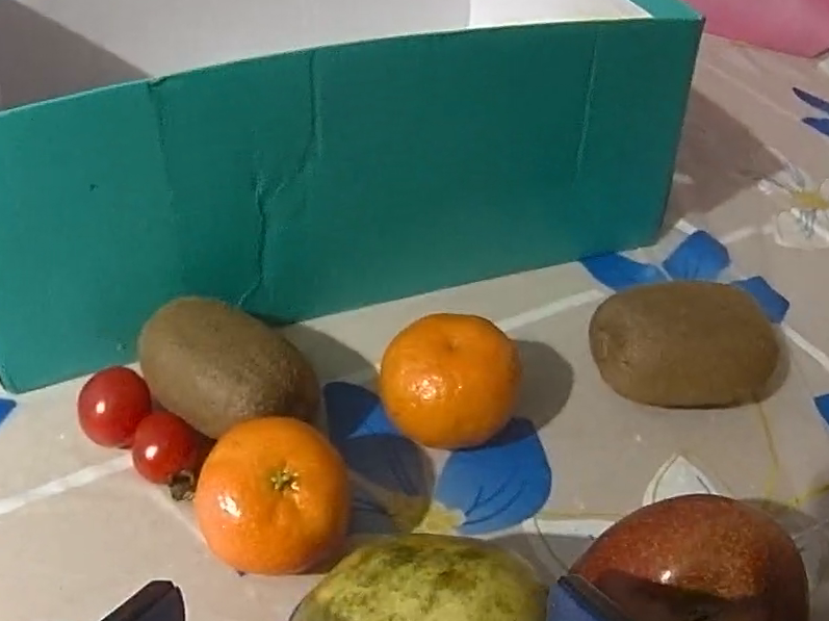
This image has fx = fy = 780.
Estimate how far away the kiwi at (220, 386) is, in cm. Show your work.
Real span: about 3.9 cm
Edges: (194, 426), (264, 323)
Span in pixels = sqrt((264 - 194)^2 + (426 - 323)^2) = 125 px
Depth = focal length * real span / span in pixels = 780 * 3.9 / 125 = 24.3 cm
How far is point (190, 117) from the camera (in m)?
0.218
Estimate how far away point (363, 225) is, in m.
0.269
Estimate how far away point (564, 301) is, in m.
0.302
